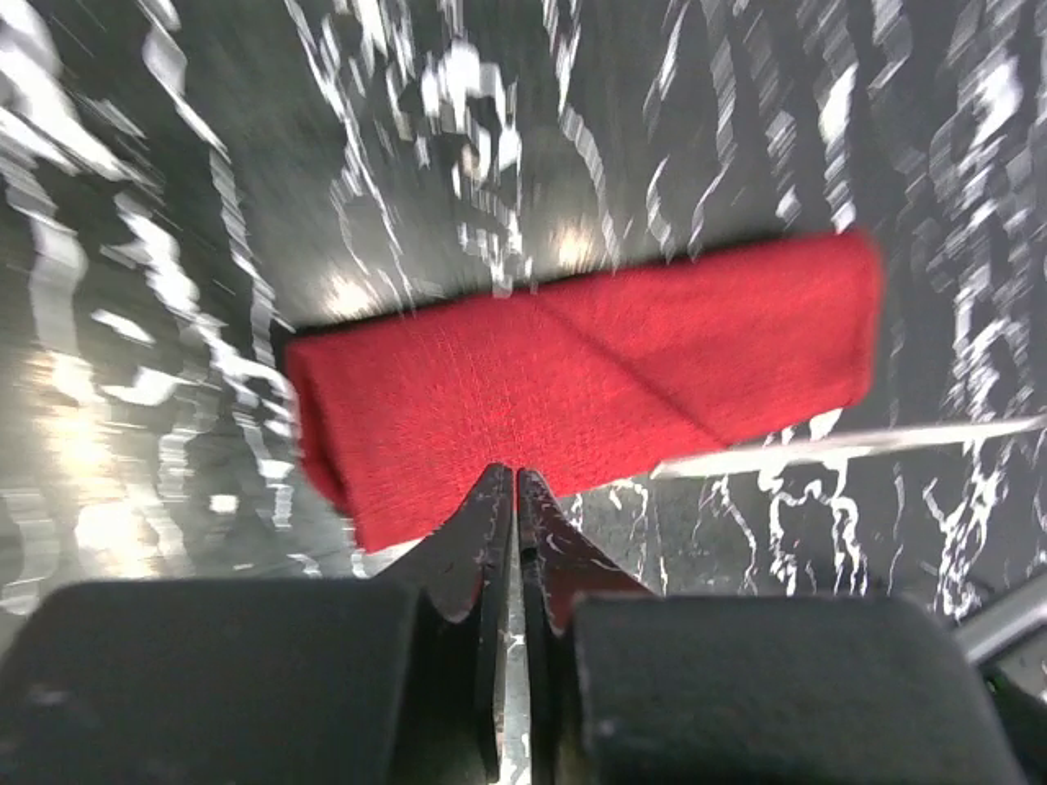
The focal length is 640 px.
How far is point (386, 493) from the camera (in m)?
0.22
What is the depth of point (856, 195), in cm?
32.0
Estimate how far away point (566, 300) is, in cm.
24.2
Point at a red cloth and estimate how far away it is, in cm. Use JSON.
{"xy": [597, 376], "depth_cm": 24.4}
